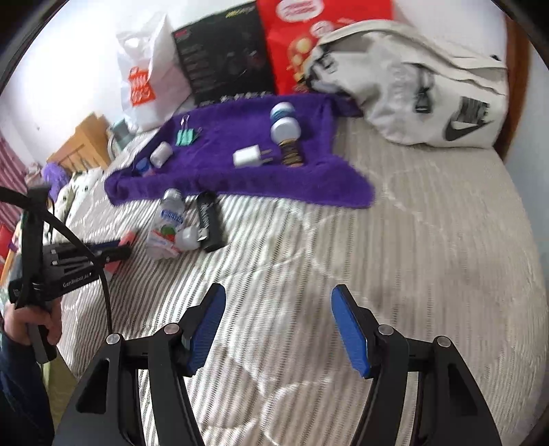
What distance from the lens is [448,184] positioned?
0.199 meters

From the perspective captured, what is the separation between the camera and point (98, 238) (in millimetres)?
261

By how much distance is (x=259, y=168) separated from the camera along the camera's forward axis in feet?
0.671

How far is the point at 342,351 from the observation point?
13.6 cm

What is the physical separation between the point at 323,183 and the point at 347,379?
17.1 centimetres

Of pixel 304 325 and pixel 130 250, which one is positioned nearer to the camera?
pixel 304 325

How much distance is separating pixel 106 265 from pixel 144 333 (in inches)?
4.26

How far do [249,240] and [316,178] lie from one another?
0.087 meters

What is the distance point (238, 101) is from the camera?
0.329 meters

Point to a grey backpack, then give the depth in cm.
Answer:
(422, 89), 16.8 cm

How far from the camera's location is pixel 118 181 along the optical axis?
26.5 centimetres

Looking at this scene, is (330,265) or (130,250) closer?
(330,265)

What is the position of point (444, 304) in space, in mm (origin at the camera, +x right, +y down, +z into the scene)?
(144, 62, 134)

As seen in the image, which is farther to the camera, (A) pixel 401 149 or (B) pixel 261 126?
(B) pixel 261 126

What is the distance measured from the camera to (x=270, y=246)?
0.196 meters

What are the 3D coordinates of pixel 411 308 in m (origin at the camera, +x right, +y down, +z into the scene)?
(0.109, 0.062, 0.141)

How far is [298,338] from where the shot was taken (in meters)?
0.147

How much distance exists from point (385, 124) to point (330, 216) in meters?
0.172
